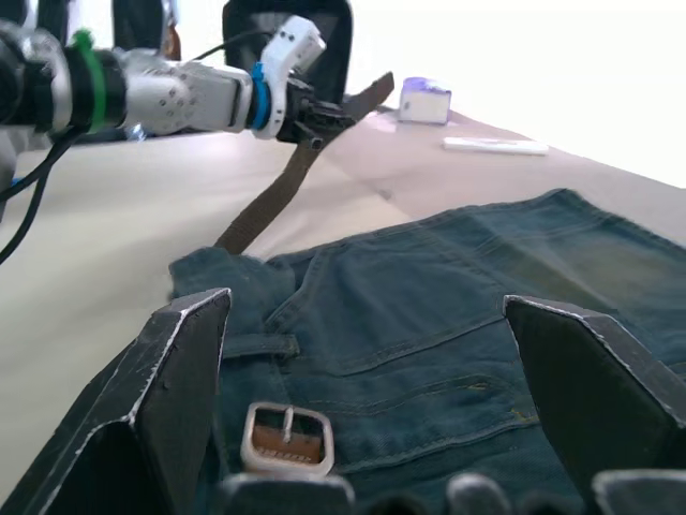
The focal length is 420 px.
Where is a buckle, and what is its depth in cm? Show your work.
Position in the image: (282, 451)
Endpoints: (244, 434), (333, 447)
Span in the image = sqrt((333 - 244)**2 + (447 - 434)**2) = 90 px
Physical span ~ 4.2 cm
Distance from the camera = focal length * physical span / span in the image = 420 * 4.2 / 90 = 19.6 cm
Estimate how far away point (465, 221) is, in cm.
43.6
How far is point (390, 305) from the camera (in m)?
0.32
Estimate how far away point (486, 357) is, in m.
0.27
